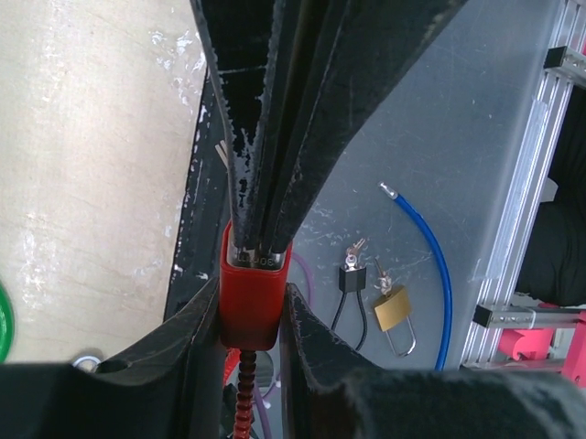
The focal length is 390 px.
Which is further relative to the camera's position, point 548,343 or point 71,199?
point 548,343

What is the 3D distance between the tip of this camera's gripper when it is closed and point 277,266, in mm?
50

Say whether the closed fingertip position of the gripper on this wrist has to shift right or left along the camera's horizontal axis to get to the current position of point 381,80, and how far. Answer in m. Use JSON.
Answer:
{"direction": "right", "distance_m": 0.028}

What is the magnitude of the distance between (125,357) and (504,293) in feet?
2.405

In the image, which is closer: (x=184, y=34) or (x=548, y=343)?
(x=184, y=34)

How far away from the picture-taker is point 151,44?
1.231 feet

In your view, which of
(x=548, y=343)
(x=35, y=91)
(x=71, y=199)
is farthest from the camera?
(x=548, y=343)

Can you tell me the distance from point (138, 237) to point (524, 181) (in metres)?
0.602

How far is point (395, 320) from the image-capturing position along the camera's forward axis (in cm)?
56.3

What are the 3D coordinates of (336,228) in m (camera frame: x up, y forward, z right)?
(-0.011, 0.506, 0.055)

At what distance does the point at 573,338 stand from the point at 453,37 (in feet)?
2.018

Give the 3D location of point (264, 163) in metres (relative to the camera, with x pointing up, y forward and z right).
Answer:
(0.010, 0.073, -0.005)

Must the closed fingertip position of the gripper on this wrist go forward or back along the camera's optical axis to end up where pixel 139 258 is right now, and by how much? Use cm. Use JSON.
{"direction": "forward", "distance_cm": 26.1}

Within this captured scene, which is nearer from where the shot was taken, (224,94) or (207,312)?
(224,94)

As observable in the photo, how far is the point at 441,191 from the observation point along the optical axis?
57.7cm

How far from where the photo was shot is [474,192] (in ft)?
1.998

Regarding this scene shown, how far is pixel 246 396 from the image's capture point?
11.0cm

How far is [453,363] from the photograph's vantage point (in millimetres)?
666

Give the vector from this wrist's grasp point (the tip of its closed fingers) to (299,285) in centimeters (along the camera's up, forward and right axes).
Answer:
(-5.8, 35.0, 2.3)

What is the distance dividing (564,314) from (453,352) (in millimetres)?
257

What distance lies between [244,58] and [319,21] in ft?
0.041

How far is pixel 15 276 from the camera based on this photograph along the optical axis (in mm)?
358

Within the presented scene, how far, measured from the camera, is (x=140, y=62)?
0.374 meters

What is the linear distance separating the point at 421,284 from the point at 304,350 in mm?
551

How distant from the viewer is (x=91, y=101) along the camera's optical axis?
36.1 cm

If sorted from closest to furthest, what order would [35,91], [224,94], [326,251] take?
[224,94] < [35,91] < [326,251]

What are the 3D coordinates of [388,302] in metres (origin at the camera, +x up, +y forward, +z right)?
(-0.115, 0.551, 0.132)
